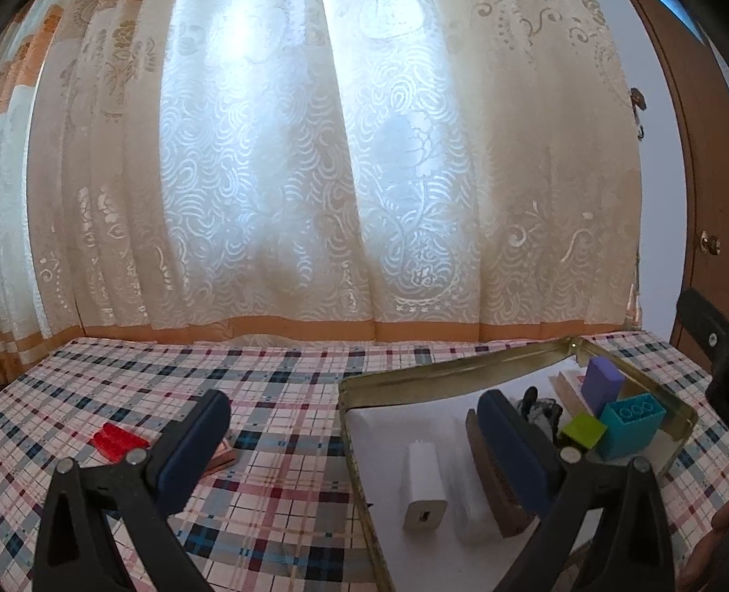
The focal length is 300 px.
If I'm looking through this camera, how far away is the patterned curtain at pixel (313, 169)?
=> about 32.2 centimetres
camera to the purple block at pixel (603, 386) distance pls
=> about 17.7 centimetres
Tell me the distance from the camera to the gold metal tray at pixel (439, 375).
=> about 26.1 centimetres
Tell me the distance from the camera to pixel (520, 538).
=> about 11.8 centimetres
